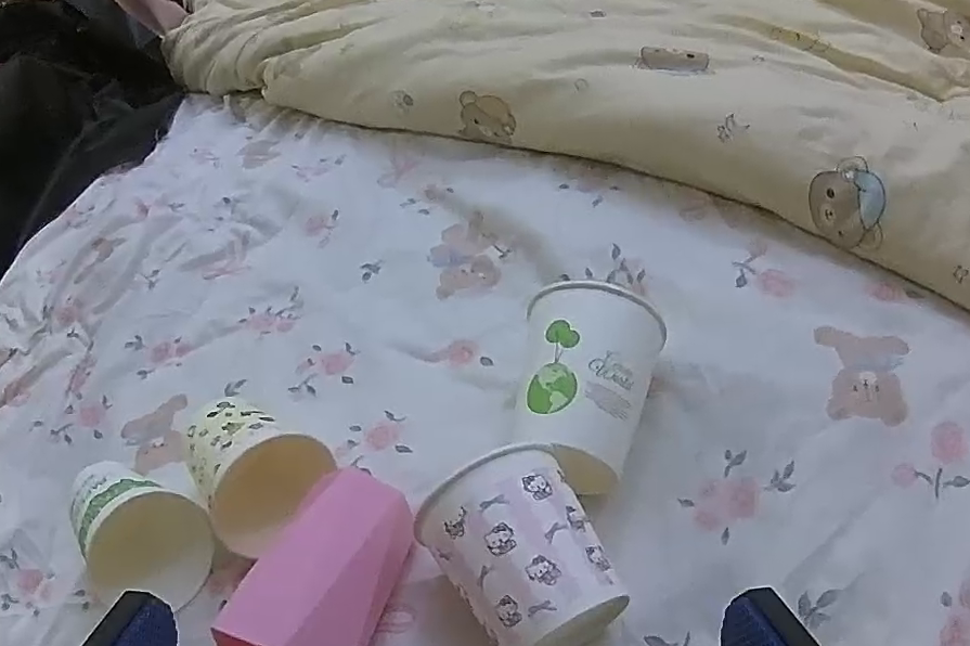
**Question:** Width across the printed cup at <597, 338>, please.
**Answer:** about 5.5cm

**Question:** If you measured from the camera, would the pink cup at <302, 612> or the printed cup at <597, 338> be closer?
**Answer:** the pink cup

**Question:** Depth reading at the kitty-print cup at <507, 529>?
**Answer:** about 24.2cm

